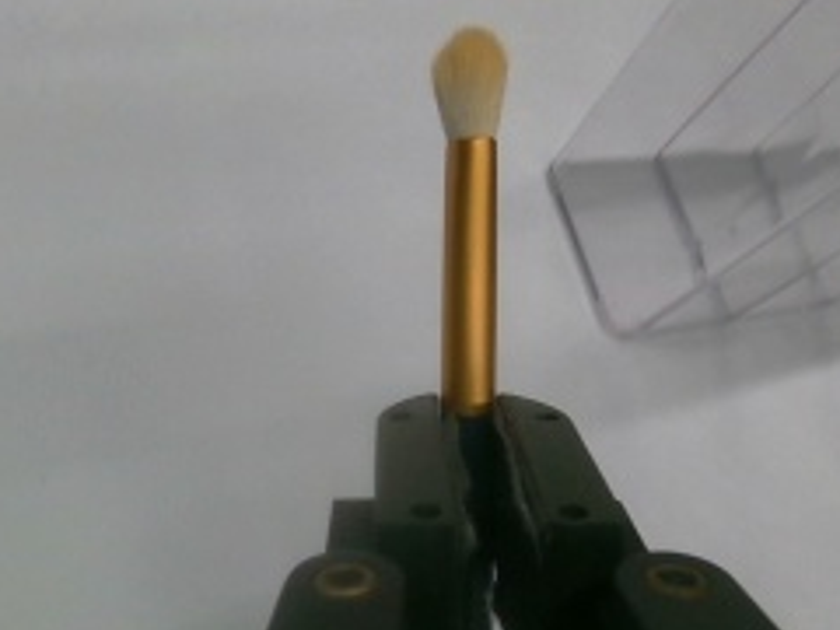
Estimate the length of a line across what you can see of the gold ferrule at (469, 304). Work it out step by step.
Actual size ≈ 3.2 cm
Edge pixels: (469, 141), (469, 414)
Size in pixels = 414 - 141 = 273 px
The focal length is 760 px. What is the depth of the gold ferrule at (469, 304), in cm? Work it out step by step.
Distance from the camera = focal length · actual size / size in pixels = 760 · 3.2 / 273 = 8.9 cm
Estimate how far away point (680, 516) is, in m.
0.20
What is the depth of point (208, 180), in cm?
18.8
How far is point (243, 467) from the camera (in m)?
0.17
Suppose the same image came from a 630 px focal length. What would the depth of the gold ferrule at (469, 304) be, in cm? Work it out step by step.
Distance from the camera = focal length · actual size / size in pixels = 630 · 3.2 / 273 = 7.4 cm
